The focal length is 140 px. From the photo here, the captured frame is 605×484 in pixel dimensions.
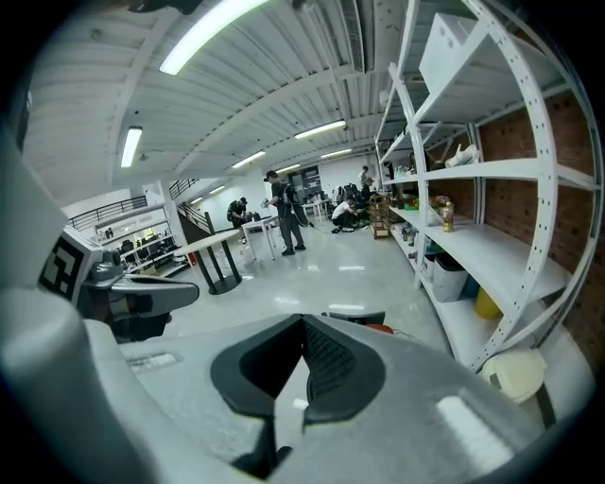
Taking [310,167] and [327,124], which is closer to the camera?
[327,124]

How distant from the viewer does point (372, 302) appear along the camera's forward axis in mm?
1138

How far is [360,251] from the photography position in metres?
2.165

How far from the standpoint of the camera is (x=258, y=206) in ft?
15.870

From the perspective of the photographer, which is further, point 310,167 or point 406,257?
point 310,167

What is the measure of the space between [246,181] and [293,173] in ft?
5.733

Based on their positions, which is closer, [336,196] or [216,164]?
[216,164]

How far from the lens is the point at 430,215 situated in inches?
42.09

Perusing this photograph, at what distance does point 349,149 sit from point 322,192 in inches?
75.09

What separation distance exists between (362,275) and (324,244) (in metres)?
1.346

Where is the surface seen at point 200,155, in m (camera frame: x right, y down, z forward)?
(-2.589, -2.223, 2.783)

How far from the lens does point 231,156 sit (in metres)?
3.546

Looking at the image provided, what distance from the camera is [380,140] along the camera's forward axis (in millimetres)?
2161

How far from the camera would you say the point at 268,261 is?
2.569 m

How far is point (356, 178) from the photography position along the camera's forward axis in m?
4.939

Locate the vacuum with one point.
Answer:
(378, 327)

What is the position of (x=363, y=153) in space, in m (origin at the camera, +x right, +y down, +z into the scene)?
(2.225, -3.406, 4.630)

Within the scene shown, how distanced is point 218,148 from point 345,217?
3740 millimetres
